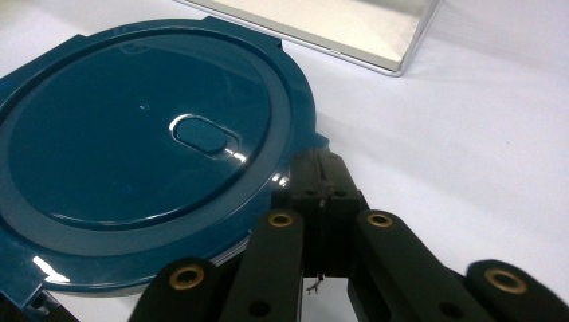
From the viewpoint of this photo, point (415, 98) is 23 cm away.
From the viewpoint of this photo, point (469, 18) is 30 cm away.
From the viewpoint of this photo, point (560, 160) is 20 cm away.
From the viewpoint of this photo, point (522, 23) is 30 cm away.
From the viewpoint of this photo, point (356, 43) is 25 cm away.
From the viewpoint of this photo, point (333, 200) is 8 cm away.
